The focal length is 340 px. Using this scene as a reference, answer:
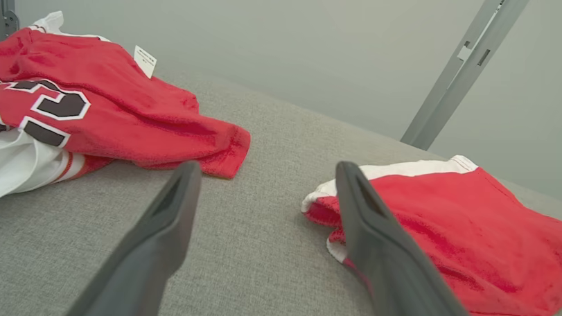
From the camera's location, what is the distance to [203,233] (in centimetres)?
24.0

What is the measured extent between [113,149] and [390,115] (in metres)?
0.694

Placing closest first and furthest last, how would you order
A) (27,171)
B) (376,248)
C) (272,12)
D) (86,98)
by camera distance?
1. (376,248)
2. (27,171)
3. (86,98)
4. (272,12)

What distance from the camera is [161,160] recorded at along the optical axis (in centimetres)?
25.5

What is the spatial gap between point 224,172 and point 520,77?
750mm

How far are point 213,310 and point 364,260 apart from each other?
0.484 ft

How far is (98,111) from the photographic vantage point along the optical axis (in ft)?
0.766

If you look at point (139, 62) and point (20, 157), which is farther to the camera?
point (139, 62)

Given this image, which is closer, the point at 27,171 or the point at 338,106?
the point at 27,171

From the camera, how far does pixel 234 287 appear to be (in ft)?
0.711

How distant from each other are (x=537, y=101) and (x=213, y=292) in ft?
2.803

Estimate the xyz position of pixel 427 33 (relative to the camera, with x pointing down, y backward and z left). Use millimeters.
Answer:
(-258, -711, -303)

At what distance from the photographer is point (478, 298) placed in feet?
0.716

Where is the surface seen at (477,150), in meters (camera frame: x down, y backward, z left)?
(-0.018, -0.839, -0.473)

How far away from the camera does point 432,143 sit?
839mm

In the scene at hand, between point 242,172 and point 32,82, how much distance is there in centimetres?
17.7

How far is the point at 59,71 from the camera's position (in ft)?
0.819

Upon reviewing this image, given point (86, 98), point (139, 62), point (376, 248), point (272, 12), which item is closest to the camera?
point (376, 248)

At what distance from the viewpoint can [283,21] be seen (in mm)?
713

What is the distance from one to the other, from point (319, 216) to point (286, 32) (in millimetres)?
551

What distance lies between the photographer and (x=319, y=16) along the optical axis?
2.314ft

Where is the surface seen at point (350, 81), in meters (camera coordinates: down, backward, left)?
(-0.173, -0.771, -0.157)

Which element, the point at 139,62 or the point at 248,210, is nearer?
the point at 248,210
